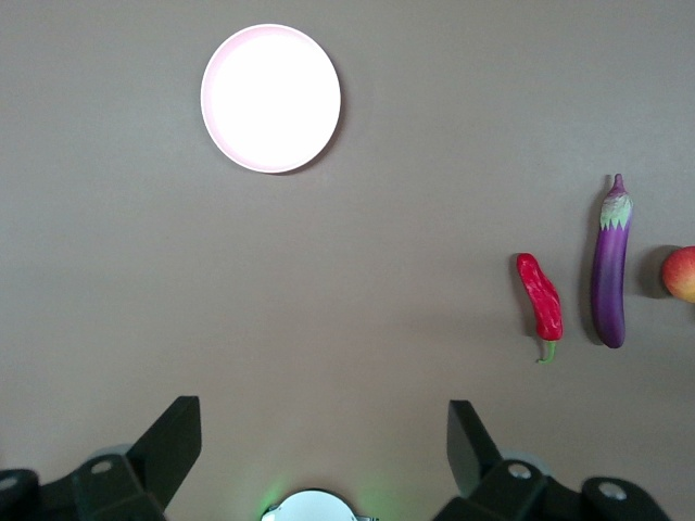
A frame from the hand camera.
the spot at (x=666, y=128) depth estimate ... 57.8 centimetres
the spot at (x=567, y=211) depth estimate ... 60.7 centimetres
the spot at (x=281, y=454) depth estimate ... 70.8 centimetres
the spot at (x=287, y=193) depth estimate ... 62.7 centimetres
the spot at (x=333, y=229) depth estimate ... 63.3 centimetres
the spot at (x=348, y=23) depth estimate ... 58.0 centimetres
